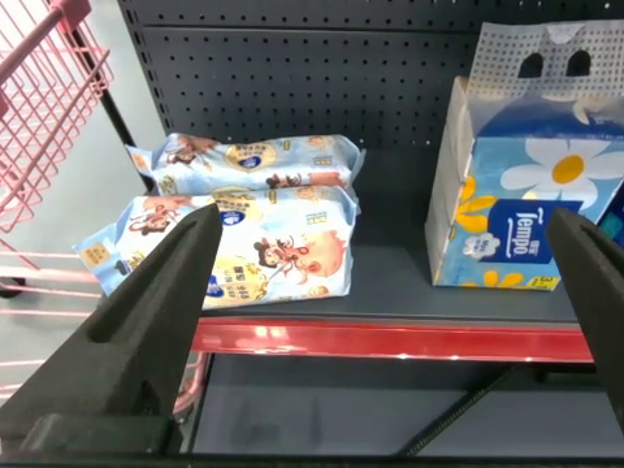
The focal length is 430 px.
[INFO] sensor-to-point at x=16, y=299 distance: 108cm
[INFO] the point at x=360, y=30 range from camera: 52cm
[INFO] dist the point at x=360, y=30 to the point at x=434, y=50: 10cm
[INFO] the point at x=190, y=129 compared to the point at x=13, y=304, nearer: the point at x=190, y=129
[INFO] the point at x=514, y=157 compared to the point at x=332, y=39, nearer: the point at x=514, y=157
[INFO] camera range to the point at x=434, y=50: 52cm
